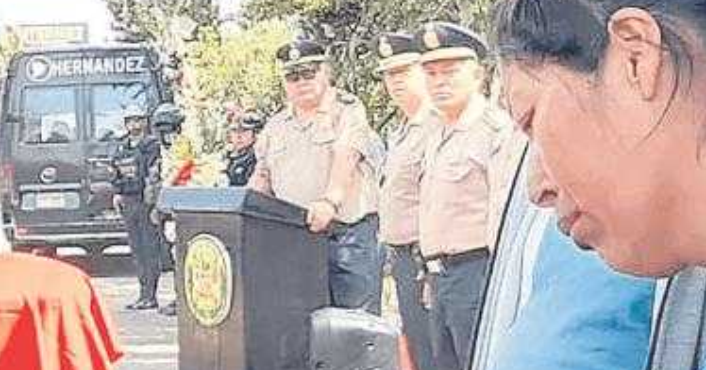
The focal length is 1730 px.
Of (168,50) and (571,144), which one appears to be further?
(168,50)

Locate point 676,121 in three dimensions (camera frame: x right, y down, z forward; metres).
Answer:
(0.27, -0.05, 1.47)

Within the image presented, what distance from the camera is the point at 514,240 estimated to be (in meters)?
2.43

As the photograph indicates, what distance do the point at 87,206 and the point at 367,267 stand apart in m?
9.43

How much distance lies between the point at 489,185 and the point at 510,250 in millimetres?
4287

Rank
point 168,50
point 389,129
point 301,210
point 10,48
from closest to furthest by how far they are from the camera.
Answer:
point 301,210, point 389,129, point 168,50, point 10,48

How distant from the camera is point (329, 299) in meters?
7.84

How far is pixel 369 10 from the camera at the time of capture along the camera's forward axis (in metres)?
9.99

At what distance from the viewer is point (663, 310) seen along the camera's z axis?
6.44 ft

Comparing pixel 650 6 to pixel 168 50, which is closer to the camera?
pixel 650 6

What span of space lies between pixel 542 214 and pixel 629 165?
2.74 feet

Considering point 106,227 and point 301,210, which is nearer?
point 301,210

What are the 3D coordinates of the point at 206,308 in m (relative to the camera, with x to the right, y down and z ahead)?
(-0.64, 0.54, 7.55)

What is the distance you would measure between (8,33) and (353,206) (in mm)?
30848

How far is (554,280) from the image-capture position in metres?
2.26

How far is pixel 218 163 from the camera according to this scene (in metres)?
13.9

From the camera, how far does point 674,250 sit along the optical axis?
5.07 ft

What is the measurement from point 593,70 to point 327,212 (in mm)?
6145

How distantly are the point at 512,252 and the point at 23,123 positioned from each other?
50.5 feet

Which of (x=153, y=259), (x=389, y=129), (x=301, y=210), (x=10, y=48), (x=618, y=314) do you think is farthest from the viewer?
(x=10, y=48)

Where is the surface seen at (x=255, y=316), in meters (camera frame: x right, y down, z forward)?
(-0.41, 0.56, 7.39)

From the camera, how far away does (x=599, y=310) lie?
2.16 metres

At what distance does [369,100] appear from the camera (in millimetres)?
11495
